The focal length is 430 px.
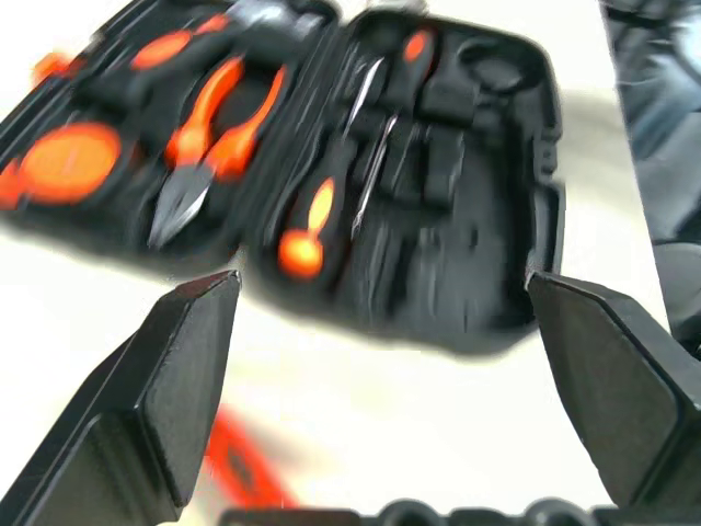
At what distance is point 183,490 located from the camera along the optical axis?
0.231 feet

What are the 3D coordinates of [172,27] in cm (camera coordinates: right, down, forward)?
(-11.6, -15.5, 28.2)

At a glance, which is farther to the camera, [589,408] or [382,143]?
[382,143]

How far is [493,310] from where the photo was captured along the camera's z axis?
0.723 ft

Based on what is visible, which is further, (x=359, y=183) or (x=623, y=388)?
(x=359, y=183)

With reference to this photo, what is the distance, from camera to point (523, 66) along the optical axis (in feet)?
0.96

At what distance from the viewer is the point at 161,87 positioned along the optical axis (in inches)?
10.15

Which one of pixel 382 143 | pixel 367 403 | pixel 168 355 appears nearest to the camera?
pixel 168 355

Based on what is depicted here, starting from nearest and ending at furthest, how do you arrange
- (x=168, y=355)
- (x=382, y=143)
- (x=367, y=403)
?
(x=168, y=355)
(x=367, y=403)
(x=382, y=143)

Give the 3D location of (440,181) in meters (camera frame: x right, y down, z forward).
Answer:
(0.052, -0.047, 0.248)

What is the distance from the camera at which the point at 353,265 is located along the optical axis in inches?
8.76

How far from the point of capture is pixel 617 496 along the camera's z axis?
71 mm

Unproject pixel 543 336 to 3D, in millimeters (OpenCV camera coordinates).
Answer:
(43, 16, 96)

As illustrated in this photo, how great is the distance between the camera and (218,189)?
231 mm

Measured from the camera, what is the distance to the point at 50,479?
5.2 centimetres

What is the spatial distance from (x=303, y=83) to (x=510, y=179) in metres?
0.14

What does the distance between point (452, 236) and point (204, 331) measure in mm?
183

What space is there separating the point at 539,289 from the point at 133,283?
0.611ft

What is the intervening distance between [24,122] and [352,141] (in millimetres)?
184

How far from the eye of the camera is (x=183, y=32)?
279 mm

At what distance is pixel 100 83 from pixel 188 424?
25.4 centimetres

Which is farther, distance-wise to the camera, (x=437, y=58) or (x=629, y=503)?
(x=437, y=58)

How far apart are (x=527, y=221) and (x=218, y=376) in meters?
0.20
